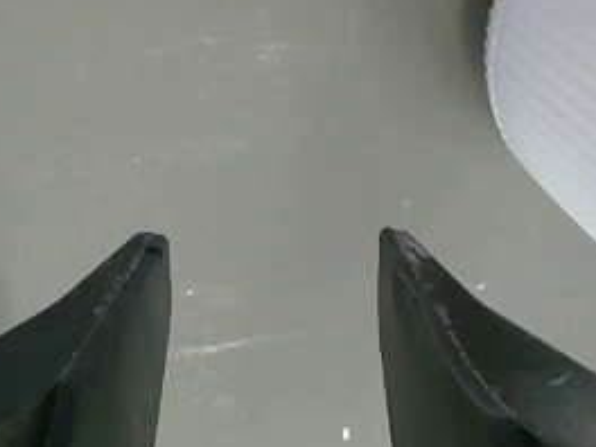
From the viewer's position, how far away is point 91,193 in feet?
0.928

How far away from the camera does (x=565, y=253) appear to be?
391 millimetres

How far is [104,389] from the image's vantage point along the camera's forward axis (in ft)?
0.319

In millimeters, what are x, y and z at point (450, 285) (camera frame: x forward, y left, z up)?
(117, -20, -8)

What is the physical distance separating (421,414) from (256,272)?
22.3 cm

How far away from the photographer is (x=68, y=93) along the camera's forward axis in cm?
25.9

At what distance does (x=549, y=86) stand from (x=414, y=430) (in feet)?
0.531

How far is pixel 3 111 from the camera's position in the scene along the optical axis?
0.254 m

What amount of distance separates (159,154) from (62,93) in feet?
0.130

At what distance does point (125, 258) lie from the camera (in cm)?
13.2

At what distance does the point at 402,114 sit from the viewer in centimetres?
31.1

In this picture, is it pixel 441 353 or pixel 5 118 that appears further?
pixel 5 118

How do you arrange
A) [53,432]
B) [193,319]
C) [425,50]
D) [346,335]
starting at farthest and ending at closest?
1. [346,335]
2. [193,319]
3. [425,50]
4. [53,432]

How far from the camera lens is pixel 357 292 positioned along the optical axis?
356 millimetres

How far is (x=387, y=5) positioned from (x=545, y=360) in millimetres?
206

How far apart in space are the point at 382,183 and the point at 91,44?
0.407ft

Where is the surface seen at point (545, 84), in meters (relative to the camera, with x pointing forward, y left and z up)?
(0.252, -0.071, 0.040)

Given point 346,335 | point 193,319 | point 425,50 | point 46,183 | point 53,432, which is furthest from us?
point 346,335

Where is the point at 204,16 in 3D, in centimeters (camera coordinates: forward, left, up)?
(26.0, 2.8, 6.2)

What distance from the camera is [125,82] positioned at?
0.264 m

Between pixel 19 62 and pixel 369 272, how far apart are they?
0.163 meters

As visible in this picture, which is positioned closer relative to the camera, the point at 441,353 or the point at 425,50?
the point at 441,353
